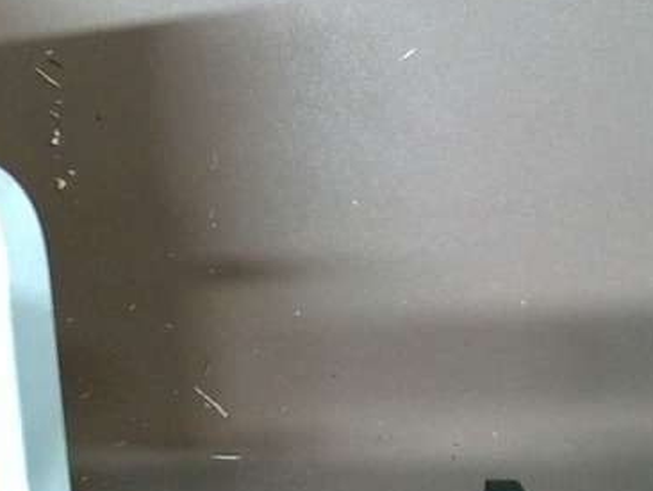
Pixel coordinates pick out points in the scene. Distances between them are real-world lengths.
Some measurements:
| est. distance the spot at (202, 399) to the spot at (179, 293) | 43 millimetres |
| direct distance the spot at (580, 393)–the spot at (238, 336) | 129 millimetres |
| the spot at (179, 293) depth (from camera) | 272 millimetres |
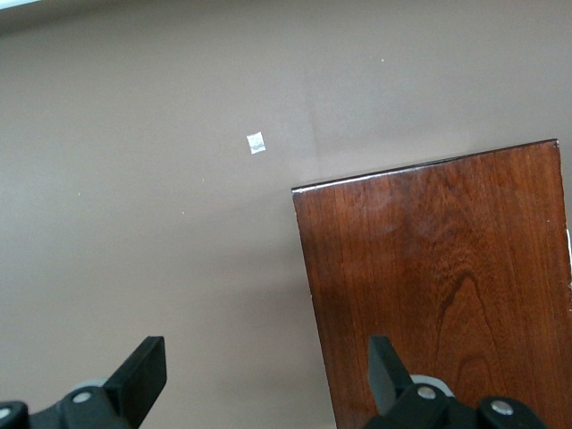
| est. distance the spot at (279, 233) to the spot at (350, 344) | 243 millimetres |
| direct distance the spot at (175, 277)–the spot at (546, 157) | 532 millimetres |
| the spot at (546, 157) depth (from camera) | 325 millimetres |
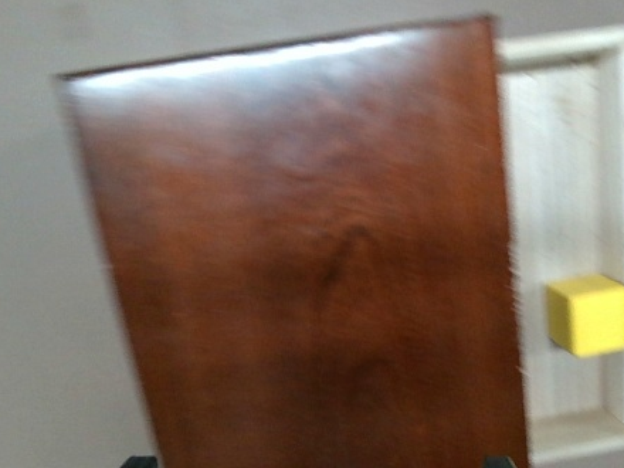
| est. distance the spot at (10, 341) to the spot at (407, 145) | 460 millimetres |
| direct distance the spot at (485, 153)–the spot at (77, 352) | 452 millimetres |
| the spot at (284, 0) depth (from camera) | 521 millimetres |
